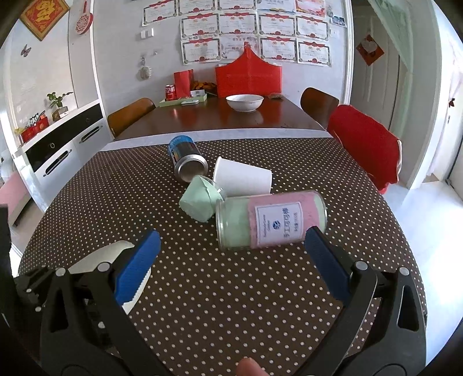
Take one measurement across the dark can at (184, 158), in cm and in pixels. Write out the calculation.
Real span ≈ 5.4 cm
Opposite edges: (173, 163), (199, 152)
Span in the image = √((199 − 173)² + (163 − 152)²) = 28 px
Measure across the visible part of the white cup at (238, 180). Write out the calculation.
Real span ≈ 9.3 cm
Opposite edges: (213, 173), (270, 189)
Span in the image = √((270 − 213)² + (189 − 173)²) = 59 px
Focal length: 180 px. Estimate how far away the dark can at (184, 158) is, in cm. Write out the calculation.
Distance = focal length × real span ÷ span in the image = 180 × 5.4 ÷ 28 = 34.7 cm
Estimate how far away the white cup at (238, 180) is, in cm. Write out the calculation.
Distance = focal length × real span ÷ span in the image = 180 × 9.3 ÷ 59 = 28.4 cm
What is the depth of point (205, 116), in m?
0.723
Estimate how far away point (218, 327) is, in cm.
15.0
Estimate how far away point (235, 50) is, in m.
1.018
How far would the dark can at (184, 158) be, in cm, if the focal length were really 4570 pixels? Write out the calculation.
Distance = focal length × real span ÷ span in the image = 4570 × 5.4 ÷ 28 = 881.4 cm
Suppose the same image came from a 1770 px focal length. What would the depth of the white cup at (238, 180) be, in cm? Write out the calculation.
Distance = focal length × real span ÷ span in the image = 1770 × 9.3 ÷ 59 = 279.0 cm
